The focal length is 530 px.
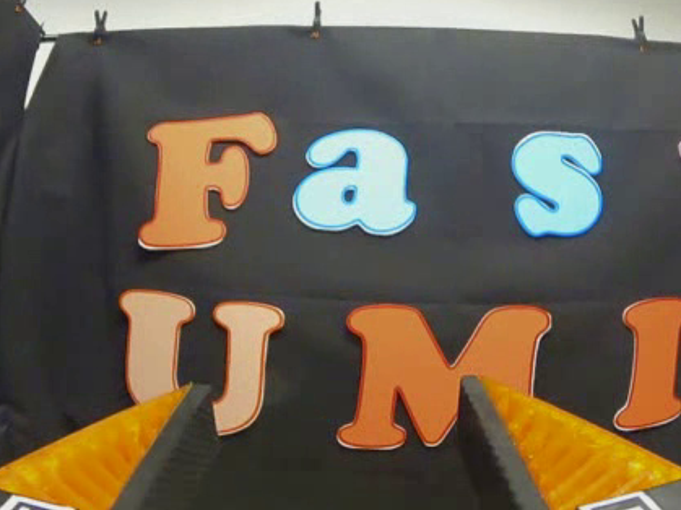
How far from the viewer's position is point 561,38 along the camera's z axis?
0.995 meters

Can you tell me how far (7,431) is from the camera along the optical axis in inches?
33.84

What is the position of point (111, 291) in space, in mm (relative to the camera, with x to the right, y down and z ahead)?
(-446, 98, 957)

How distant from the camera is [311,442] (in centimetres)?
88.4

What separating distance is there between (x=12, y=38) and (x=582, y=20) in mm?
2140

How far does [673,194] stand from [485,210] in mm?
413

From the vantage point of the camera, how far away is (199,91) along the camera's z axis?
1.027 m

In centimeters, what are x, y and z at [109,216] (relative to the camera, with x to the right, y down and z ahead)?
(-46.9, -7.2, 98.5)

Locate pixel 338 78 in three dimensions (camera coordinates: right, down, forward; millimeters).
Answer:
(-2, -411, 1014)

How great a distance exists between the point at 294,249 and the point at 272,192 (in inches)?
5.23

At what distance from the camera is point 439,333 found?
892 mm

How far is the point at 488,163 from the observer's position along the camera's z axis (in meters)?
0.946

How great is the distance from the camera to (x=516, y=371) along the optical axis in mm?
866

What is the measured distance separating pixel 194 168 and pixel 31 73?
0.548m

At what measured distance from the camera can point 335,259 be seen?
0.936m

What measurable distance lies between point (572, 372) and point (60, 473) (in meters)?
0.913

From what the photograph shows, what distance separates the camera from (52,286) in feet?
3.086

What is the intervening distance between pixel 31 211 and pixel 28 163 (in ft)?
0.422
